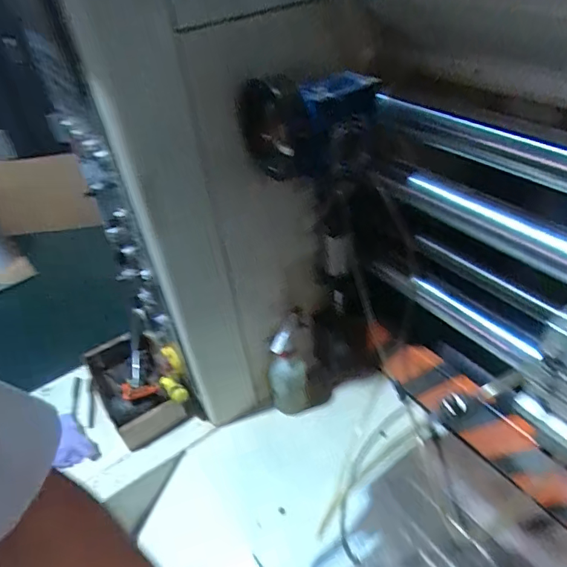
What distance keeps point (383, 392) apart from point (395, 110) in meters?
0.505

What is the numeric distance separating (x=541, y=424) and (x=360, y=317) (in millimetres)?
414

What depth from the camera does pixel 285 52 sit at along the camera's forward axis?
0.667 meters

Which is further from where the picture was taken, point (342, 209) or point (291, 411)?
point (291, 411)

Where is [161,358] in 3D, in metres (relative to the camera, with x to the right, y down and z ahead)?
(-0.227, 0.139, 0.842)

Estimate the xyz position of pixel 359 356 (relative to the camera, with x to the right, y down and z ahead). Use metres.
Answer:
(0.165, 0.158, 0.973)

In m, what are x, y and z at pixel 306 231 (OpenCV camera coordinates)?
(0.037, -0.085, 0.737)

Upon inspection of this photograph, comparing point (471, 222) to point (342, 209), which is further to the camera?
point (342, 209)

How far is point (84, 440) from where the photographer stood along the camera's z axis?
87.9cm

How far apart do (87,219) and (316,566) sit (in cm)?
234.2

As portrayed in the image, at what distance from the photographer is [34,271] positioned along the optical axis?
2589 millimetres

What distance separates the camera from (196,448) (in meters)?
0.872

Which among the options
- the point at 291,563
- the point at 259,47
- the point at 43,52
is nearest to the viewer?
the point at 43,52

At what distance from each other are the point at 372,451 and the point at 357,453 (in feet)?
0.090

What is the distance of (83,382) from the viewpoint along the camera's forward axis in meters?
0.990

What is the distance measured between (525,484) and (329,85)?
681mm

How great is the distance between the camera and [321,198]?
0.681 meters

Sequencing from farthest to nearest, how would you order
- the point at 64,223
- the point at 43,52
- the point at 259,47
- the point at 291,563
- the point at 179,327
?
the point at 64,223
the point at 179,327
the point at 291,563
the point at 259,47
the point at 43,52

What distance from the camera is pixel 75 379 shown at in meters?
0.990

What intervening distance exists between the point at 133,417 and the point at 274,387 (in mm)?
267

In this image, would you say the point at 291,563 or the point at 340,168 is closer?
the point at 340,168

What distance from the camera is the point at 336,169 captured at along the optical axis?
63.8 centimetres

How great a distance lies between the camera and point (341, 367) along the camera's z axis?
1001 mm
